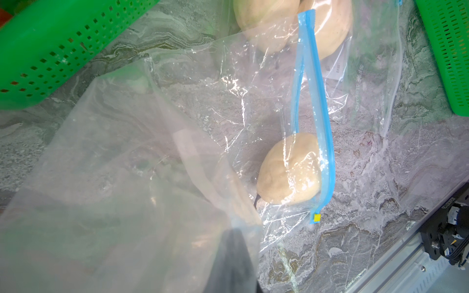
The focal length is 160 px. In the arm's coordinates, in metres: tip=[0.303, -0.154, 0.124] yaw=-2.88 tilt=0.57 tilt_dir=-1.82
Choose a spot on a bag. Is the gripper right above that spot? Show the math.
Bag: pixel (235, 87)
Spot straight below the gripper: (205, 189)
Offset right in the image: about 0.038 m
Offset up in the image: about 0.122 m
Image right, in the arm's axes = (cos(yaw), sin(yaw)) = (cos(-2.88), sin(-2.88)) = (-0.966, -0.259)
Image up, in the arm's axes = (-sin(yaw), cos(yaw)) = (0.259, -0.966)
Move = offset right * image right + offset up * image up = 0.038 * (-0.966, -0.259) + 0.122 * (0.259, -0.966) = (-0.005, -0.128) m
New position = tip + move = (0.303, -0.154) + (-0.005, -0.128) = (0.298, -0.282) m
Length of the move = sqrt((-0.005)^2 + (-0.128)^2) = 0.128 m
Lined up (within 0.02 m)? 0.128 >= 0.02, so no
